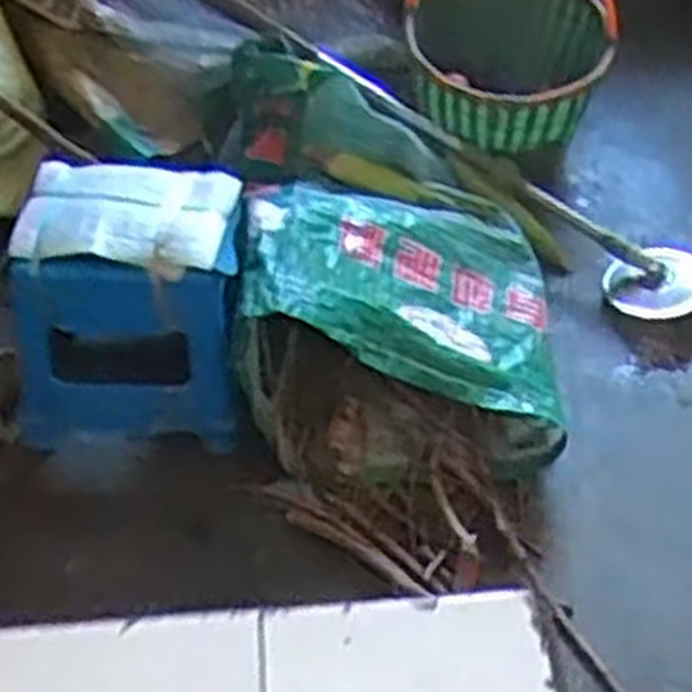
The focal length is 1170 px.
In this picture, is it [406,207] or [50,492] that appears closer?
[50,492]

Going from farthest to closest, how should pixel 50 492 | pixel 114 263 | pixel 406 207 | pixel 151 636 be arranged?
pixel 406 207 > pixel 50 492 > pixel 114 263 > pixel 151 636

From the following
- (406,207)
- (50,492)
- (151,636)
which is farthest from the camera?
(406,207)

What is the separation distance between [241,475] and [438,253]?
0.449m

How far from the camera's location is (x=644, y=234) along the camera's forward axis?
6.851 ft

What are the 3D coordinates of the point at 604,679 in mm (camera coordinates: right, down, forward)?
(307, 393, 1415)

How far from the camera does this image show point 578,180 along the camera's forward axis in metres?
2.173

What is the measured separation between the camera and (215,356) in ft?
5.016

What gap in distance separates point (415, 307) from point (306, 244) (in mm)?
180

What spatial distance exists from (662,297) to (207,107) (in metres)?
0.814

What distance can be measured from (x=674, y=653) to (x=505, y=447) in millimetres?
357

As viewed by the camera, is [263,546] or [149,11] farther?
[149,11]

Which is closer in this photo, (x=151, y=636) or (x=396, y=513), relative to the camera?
(x=151, y=636)

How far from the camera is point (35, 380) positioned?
5.281 feet

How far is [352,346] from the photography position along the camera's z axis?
5.027 feet

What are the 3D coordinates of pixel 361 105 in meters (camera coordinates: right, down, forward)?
(0.025, -0.394, 1.898)

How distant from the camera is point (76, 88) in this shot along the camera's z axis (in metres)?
1.914

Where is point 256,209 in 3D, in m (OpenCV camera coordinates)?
(-0.128, -0.196, 1.672)

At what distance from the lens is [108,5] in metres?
1.975

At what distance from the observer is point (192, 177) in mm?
1566

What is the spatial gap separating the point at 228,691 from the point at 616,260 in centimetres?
141.0

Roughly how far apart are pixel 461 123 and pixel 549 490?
703 mm

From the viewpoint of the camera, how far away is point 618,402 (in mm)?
1745
